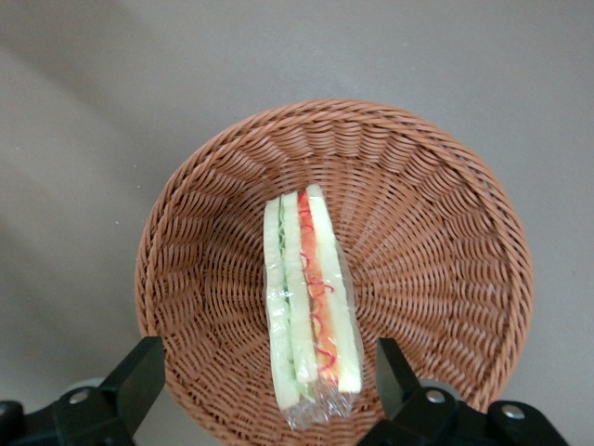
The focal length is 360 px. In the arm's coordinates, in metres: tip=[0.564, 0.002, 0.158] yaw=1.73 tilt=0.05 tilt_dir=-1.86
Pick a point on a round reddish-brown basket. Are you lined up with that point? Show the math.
Round reddish-brown basket: at (436, 242)
Spot straight below the gripper: (284, 295)
Gap right in the image ≈ 0.120 m
Gap up in the image ≈ 0.020 m
Image right, in the arm's axes = (cos(yaw), sin(yaw)) = (cos(1.73), sin(1.73)) = (-0.159, 0.987)
Image up, in the arm's axes = (-sin(yaw), cos(yaw)) = (-0.987, -0.159)
Move = gap right · image right + gap up · image up = 0.120 · (-0.159, 0.987) + 0.020 · (-0.987, -0.159) = (-0.039, 0.115) m
New position = tip + move = (0.564, 0.002) + (-0.039, 0.115) = (0.525, 0.117) m
Distance to move = √((-0.039)² + 0.115²) = 0.121 m
Lined up (within 0.02 m)? 0.121 ≥ 0.02, so no
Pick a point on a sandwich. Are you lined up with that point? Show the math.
Sandwich: at (309, 306)
Spot straight below the gripper: (284, 295)
Gap right in the image ≈ 0.016 m
Gap up in the image ≈ -0.005 m
Image right, in the arm's axes = (cos(yaw), sin(yaw)) = (cos(1.73), sin(1.73)) = (-0.159, 0.987)
Image up, in the arm's axes = (-sin(yaw), cos(yaw)) = (-0.987, -0.159)
Move = gap right · image right + gap up · image up = 0.016 · (-0.159, 0.987) + (-0.005) · (-0.987, -0.159) = (0.002, 0.017) m
New position = tip + move = (0.564, 0.002) + (0.002, 0.017) = (0.566, 0.019) m
Distance to move = √(0.002² + 0.017²) = 0.017 m
Lined up (within 0.02 m)? 0.017 < 0.02, so yes
